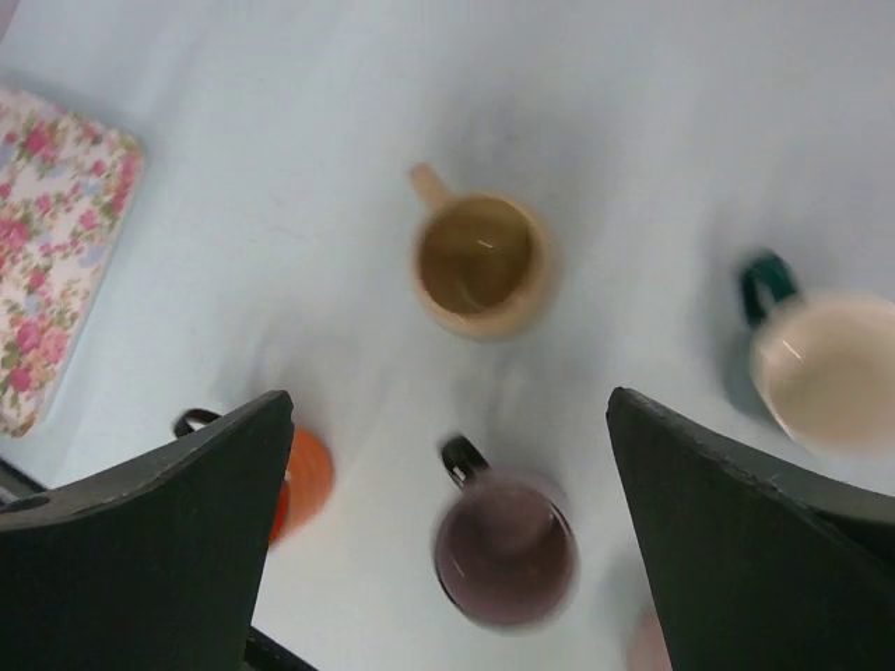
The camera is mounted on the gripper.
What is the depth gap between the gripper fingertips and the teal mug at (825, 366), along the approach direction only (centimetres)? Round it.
11 cm
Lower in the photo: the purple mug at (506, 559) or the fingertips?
the purple mug at (506, 559)
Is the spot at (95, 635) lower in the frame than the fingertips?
yes
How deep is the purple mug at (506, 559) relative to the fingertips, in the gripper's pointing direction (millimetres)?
47 mm
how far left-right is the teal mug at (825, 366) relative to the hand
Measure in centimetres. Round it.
right by 22 cm
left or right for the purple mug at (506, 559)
right
